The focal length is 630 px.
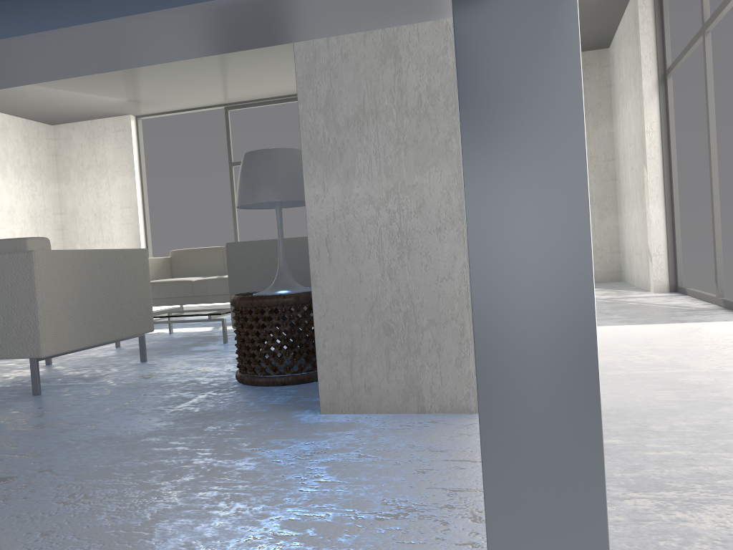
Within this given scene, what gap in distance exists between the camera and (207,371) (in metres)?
2.91

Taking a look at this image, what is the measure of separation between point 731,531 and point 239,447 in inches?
44.6

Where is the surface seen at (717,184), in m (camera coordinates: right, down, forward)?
(2.21, -0.57, 3.99)

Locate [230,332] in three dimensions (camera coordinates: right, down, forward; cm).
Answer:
(-95, 40, 446)

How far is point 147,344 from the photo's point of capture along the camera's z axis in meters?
4.13

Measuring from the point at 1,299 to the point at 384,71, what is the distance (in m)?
1.86

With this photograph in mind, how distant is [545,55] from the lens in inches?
20.7

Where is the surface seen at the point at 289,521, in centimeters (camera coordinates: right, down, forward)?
(-14, 46, 118)

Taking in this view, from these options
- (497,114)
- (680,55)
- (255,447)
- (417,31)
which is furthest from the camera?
(680,55)

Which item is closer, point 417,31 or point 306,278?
point 417,31

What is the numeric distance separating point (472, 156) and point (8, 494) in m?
1.40

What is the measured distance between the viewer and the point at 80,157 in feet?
27.7

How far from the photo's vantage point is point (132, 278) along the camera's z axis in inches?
125

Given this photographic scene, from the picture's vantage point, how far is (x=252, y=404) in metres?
2.17

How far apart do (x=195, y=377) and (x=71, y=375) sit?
2.40 feet

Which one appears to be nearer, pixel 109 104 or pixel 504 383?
pixel 504 383

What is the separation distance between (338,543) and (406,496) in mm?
222

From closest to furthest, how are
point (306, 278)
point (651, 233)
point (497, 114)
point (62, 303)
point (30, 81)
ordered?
point (497, 114), point (30, 81), point (62, 303), point (306, 278), point (651, 233)

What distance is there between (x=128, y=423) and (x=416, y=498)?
3.79 feet

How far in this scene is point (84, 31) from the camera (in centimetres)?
61

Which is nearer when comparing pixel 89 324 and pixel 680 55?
pixel 89 324

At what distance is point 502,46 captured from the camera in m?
0.53

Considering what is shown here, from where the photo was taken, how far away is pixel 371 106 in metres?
1.88
